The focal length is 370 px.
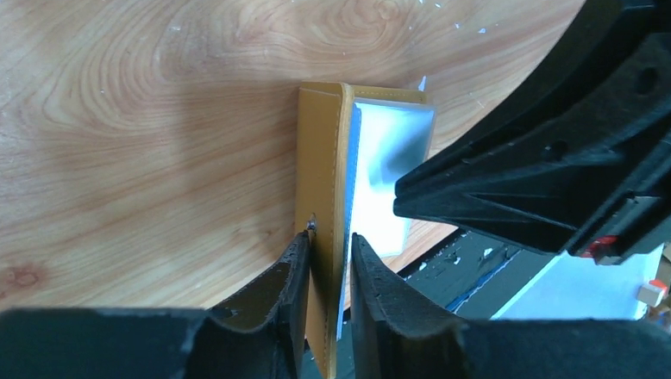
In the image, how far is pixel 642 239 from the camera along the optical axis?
0.463 feet

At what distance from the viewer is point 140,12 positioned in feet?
0.442

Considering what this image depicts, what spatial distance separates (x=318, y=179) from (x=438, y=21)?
137 millimetres

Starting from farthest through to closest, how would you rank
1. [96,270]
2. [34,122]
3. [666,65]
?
[96,270]
[34,122]
[666,65]

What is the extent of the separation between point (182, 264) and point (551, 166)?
0.158 m

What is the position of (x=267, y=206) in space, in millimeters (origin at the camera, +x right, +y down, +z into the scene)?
(-34, 8, 187)

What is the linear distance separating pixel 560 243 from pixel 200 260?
0.541ft

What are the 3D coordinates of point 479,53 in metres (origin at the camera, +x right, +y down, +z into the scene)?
(0.096, -0.090, 0.249)

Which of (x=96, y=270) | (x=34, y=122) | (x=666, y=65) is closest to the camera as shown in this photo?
(x=666, y=65)

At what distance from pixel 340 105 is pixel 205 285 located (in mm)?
113

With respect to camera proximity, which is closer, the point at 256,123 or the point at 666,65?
the point at 666,65

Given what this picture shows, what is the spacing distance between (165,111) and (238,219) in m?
0.059

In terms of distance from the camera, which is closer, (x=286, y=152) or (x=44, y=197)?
(x=44, y=197)

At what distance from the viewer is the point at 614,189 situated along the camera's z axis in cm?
13.0

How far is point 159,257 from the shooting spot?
0.162 m

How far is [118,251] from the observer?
0.499 ft

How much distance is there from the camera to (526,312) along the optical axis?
0.413 meters

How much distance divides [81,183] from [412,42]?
17.8 centimetres

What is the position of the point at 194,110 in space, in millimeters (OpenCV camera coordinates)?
(-59, -33, 155)

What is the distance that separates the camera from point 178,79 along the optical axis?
148 millimetres

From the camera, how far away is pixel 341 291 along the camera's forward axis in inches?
5.32

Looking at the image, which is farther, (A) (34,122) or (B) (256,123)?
(B) (256,123)

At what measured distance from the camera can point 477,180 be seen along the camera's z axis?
15.5 cm
